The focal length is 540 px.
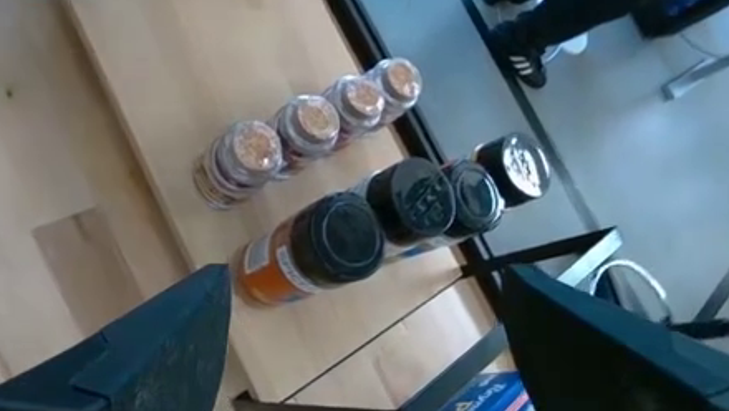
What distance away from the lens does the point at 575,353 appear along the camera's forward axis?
84 millimetres

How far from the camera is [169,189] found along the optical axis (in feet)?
1.056

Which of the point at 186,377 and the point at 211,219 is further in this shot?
the point at 211,219

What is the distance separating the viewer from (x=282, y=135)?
33.2cm

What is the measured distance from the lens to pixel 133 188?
1.157 ft

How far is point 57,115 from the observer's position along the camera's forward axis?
0.337m

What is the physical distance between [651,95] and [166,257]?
2.753m

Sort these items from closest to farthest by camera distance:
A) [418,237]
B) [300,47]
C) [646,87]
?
[418,237]
[300,47]
[646,87]

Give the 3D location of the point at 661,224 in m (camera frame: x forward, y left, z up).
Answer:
(2.293, -1.209, -0.076)

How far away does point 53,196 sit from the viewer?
1.059 ft

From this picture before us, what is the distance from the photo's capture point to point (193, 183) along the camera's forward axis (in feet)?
1.089

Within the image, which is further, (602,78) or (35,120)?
(602,78)

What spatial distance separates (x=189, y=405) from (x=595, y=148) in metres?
2.334

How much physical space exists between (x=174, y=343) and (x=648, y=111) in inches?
111.41

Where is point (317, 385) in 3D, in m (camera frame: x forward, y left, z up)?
(0.387, 0.035, -0.129)

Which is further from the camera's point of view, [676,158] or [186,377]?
[676,158]

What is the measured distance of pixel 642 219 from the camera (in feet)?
7.278

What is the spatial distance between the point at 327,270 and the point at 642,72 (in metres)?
2.798

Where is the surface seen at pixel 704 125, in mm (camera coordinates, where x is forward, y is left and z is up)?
(2789, -1683, 402)

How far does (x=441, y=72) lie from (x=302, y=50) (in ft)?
4.890

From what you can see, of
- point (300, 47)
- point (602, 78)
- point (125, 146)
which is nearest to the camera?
point (125, 146)

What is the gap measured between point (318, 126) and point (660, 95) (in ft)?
9.091

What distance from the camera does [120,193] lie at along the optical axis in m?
0.347
